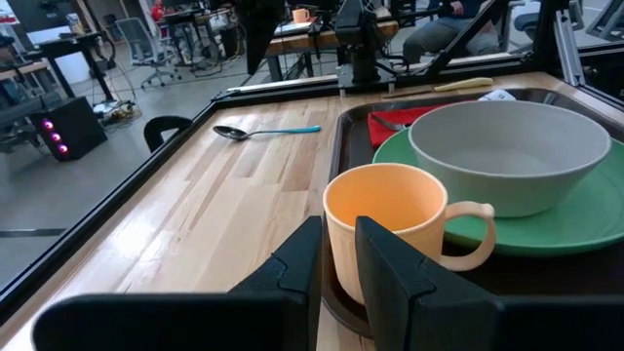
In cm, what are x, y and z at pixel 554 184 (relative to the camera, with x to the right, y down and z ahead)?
(19.0, 0.5, 24.7)

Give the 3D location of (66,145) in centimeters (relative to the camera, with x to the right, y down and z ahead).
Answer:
(-235.4, -31.2, 297.4)

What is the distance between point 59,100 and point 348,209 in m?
3.955

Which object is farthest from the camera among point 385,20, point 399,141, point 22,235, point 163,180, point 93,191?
point 93,191

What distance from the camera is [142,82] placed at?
15.996 feet

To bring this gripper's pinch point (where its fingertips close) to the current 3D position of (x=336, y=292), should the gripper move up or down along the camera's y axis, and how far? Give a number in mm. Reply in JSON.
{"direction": "down", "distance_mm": 71}

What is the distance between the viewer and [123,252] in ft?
1.165

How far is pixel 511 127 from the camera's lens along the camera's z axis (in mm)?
362

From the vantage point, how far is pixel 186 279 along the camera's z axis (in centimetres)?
30.7

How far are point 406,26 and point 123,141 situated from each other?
299.4 cm

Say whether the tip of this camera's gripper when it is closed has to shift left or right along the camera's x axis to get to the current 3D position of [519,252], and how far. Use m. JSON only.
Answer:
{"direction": "right", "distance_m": 0.145}

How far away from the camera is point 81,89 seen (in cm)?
426.9

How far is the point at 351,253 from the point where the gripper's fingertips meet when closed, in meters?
0.102

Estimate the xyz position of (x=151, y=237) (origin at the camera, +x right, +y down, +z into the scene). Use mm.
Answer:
(-192, 70, 371)

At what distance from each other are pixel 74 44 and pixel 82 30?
259 millimetres

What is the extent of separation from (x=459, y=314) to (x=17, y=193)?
11.810 feet

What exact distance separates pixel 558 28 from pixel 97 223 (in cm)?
83.8

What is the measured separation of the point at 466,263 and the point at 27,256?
2.478 m

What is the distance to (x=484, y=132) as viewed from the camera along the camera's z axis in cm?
37.8

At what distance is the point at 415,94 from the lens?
0.650 meters

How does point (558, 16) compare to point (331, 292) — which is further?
point (558, 16)

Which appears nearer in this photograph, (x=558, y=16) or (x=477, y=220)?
(x=477, y=220)

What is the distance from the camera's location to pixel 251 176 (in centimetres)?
46.0

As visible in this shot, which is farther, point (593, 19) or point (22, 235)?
point (593, 19)

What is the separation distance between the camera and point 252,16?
1.420ft

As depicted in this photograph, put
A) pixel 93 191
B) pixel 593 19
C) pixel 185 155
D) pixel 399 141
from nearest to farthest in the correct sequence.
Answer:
pixel 399 141, pixel 185 155, pixel 93 191, pixel 593 19

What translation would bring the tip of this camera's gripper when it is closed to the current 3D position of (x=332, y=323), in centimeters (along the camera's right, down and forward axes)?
(0.4, 9.1, 13.1)
